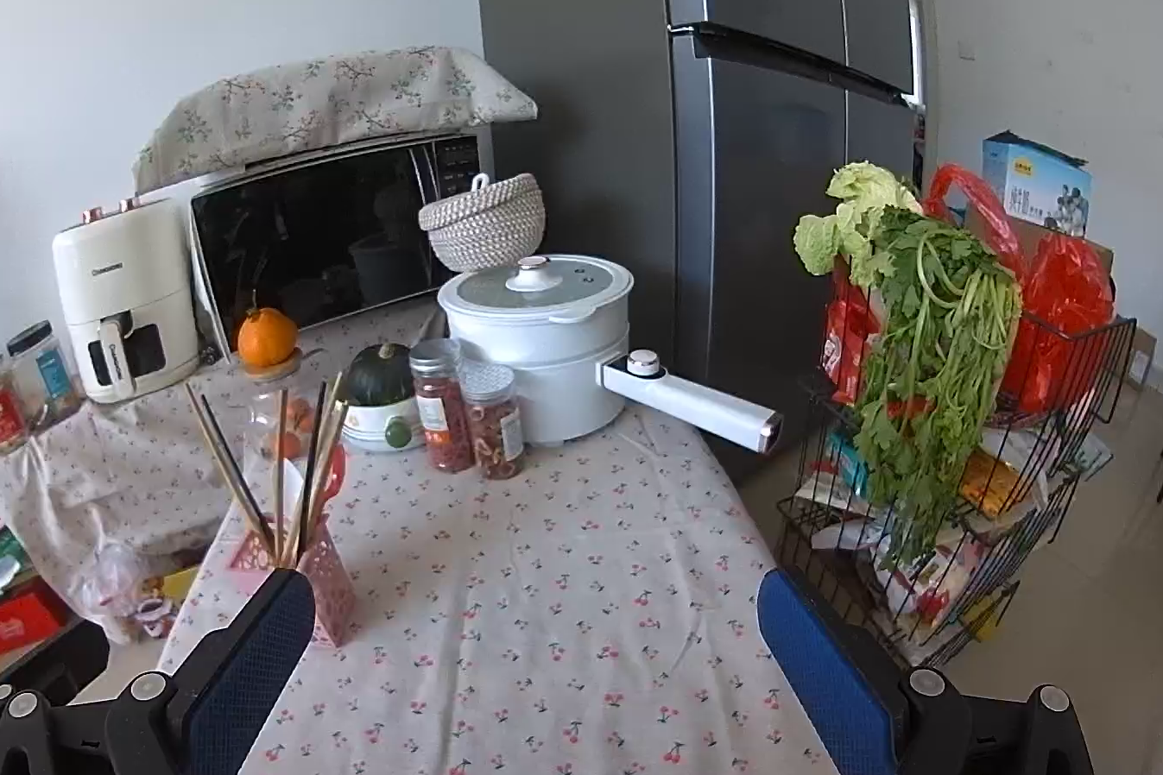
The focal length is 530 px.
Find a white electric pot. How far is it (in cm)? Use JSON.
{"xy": [546, 316], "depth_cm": 53.7}
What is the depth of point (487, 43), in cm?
91.5
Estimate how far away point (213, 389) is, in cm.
72.1
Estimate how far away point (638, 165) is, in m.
0.73
